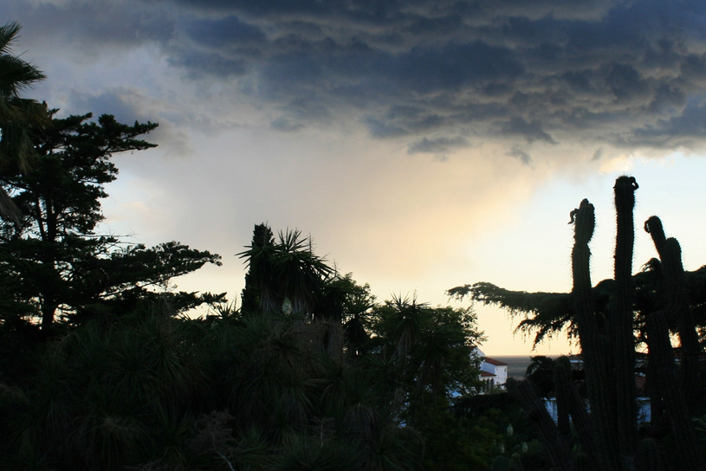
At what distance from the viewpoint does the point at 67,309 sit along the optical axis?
30557 millimetres

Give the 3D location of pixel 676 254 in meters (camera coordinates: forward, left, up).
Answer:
(7.69, -3.04, -0.18)

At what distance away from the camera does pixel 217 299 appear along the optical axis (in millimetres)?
32601

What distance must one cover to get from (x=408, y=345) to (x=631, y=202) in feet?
37.6

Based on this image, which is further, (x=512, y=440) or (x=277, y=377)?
(x=512, y=440)

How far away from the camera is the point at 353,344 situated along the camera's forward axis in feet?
72.8

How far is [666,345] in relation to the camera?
7.11 meters

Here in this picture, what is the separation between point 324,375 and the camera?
13.1 metres

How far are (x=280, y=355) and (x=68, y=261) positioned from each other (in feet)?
65.4

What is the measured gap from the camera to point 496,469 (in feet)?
31.8

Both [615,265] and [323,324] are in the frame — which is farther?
[323,324]

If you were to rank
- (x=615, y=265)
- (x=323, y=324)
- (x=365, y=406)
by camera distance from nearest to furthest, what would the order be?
(x=615, y=265)
(x=365, y=406)
(x=323, y=324)

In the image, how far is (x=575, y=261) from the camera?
749 cm

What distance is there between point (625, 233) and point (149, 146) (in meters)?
28.8

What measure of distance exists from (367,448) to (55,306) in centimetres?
2095

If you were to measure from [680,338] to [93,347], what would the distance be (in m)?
8.96

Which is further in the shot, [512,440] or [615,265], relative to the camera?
[512,440]

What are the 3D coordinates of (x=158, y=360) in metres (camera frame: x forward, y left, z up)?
(12.22, 2.76, -1.80)

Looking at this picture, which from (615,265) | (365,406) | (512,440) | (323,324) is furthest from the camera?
(512,440)

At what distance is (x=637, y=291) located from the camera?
50.2 feet

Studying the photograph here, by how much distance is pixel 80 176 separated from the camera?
32083mm

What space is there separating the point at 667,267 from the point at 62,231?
90.0 feet

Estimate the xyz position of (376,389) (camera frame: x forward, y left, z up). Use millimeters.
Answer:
(14472, -419, -2656)
